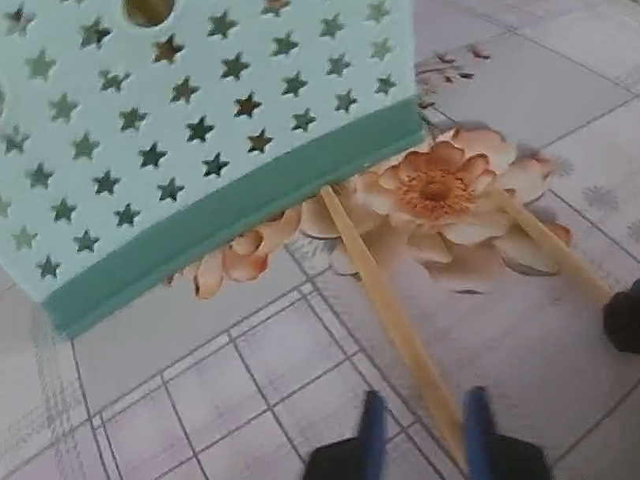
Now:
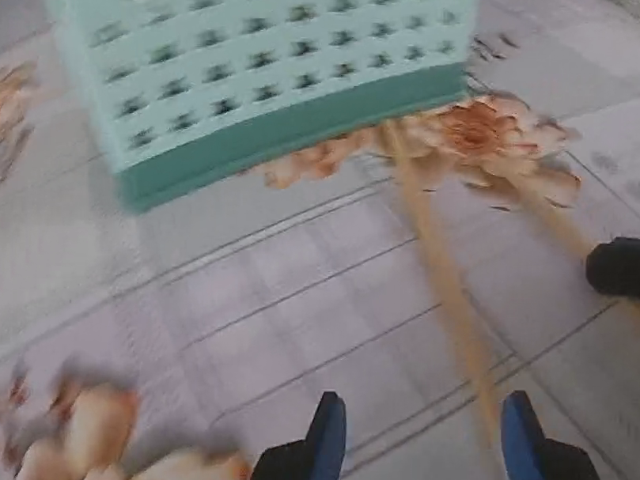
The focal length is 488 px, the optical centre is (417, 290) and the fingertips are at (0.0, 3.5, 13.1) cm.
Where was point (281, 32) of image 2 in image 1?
[166, 117]
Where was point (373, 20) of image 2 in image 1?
[278, 75]
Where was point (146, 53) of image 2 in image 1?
[21, 179]
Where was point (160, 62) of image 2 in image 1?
[37, 186]
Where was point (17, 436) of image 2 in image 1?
out of view
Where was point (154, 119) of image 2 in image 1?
[50, 247]
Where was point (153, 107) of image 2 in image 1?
[45, 234]
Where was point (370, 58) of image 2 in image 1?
[289, 120]
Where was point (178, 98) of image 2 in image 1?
[69, 219]
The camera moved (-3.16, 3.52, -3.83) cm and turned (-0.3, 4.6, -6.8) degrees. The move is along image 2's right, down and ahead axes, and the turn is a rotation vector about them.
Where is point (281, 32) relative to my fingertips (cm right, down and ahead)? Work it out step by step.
Same point in image 1: (166, 117)
Lens distortion: too large to triangulate
Estimated depth ≈ 16.7 cm
Right of the camera ≈ -5.4 cm
Down from the camera ≈ -10.2 cm
From the fingertips = (right, down, depth) - fingertips = (-5.4, -10.2, 16.7) - (0.0, 3.5, 13.1) = (-5.4, -13.7, 3.6) cm
Is that point where the fingertips would close? no
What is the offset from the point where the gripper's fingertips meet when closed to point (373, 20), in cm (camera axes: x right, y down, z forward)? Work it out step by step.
Same point in image 1: (278, 75)
Lens distortion: large, but it mostly cancels out here
Without the rotation = (278, 75) rotated by (0.3, -4.6, 6.8) degrees = (262, 49)
Disparity in x = 262 - 373 = -111 px
Pixels from centre = 262 - 417 = -155 px
Depth = (focal length * move right - pixels from centre * move ahead) / disparity = (488 * (-3.16) - (-155) * (-3.83)) / (-111) = (-1542.08 - 593.65) / (-111) = -2135.73 / (-111) = 19.2 cm
Right of the camera ≈ -2.0 cm
Down from the camera ≈ -12.0 cm
From the fingertips = (right, down, depth) - fingertips = (-2.0, -12.0, 19.2) - (0.0, 3.5, 13.1) = (-2.0, -15.5, 6.1) cm
Is that point where the fingertips would close? no
